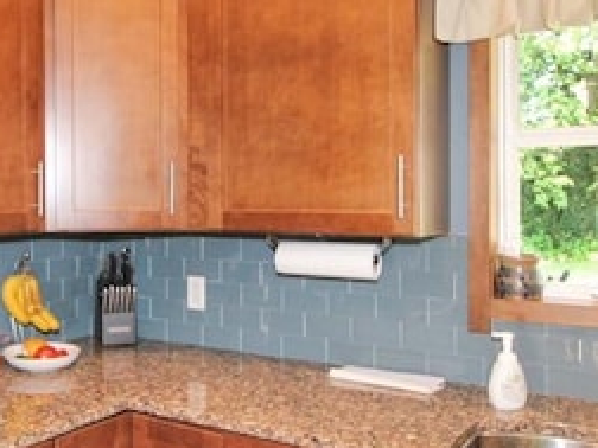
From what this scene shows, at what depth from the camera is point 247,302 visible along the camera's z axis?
2625mm

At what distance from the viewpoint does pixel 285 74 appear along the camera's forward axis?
2.20m

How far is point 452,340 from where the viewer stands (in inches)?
91.5

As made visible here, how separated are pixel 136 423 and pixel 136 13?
1228 mm

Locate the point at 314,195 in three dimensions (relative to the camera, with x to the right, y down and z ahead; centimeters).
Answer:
(3, -8, 217)

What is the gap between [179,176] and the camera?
234 centimetres

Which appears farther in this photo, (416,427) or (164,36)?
(164,36)

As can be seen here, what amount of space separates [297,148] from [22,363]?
3.42 feet

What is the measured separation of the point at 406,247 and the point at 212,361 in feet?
2.34

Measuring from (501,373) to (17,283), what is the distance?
1498mm

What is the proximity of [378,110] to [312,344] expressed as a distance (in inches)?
32.5

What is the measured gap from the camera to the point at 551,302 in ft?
7.27

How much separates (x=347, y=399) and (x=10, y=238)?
1.26 meters

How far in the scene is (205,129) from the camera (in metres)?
2.32

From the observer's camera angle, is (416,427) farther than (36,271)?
No

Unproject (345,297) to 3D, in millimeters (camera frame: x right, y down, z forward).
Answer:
(134, 237, 2469)

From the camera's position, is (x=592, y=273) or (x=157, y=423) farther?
(x=592, y=273)

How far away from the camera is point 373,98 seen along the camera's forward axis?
210 centimetres

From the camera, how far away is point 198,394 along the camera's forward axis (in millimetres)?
2069

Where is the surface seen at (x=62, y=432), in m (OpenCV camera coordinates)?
(-0.56, 0.50, 1.72)

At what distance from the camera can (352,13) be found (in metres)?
2.12
